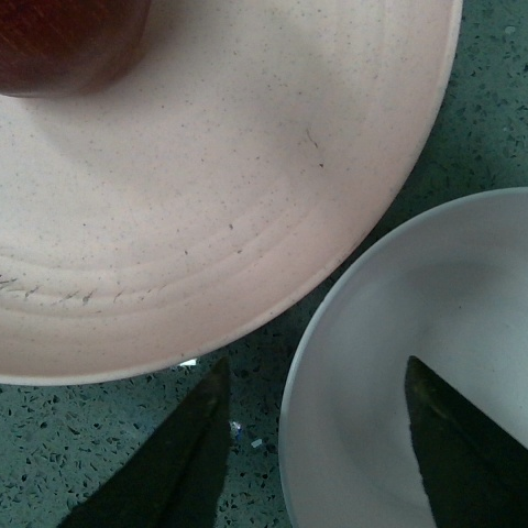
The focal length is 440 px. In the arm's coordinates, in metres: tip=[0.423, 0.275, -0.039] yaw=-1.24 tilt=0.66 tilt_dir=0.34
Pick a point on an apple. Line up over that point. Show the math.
Apple: pixel (26, 48)
Where the gripper would land: (304, 364)
Error right in the picture ~ -0.061 m
Error up in the picture ~ 0.066 m
Picture right, in the arm's axes = (cos(yaw), sin(yaw)) = (cos(-1.24), sin(-1.24)) = (0.325, -0.946)
Picture up, in the arm's axes = (-sin(yaw), cos(yaw)) = (0.946, 0.325)
Move = error right * picture right + error up * picture up = -0.061 * (0.325, -0.946) + 0.066 * (0.946, 0.325) = (0.043, 0.079) m
Goal = tip + move = (0.423, 0.275) + (0.043, 0.079) = (0.466, 0.354) m
Distance to move = sqrt(0.043**2 + 0.079**2) = 0.090 m
Already lined up (within 0.02 m)? 0.090 >= 0.02, so no
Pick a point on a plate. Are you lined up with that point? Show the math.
Plate: pixel (124, 228)
Where the gripper would land: (304, 364)
Error right in the picture ~ -0.058 m
Error up in the picture ~ 0.041 m
Picture right, in the arm's axes = (cos(yaw), sin(yaw)) = (cos(-1.24), sin(-1.24)) = (0.325, -0.946)
Picture up, in the arm's axes = (-sin(yaw), cos(yaw)) = (0.946, 0.325)
Move = error right * picture right + error up * picture up = -0.058 * (0.325, -0.946) + 0.041 * (0.946, 0.325) = (0.020, 0.068) m
Goal = tip + move = (0.423, 0.275) + (0.020, 0.068) = (0.443, 0.343) m
Distance to move = sqrt(0.020**2 + 0.068**2) = 0.071 m
Lined up (within 0.02 m)? 0.071 >= 0.02, so no
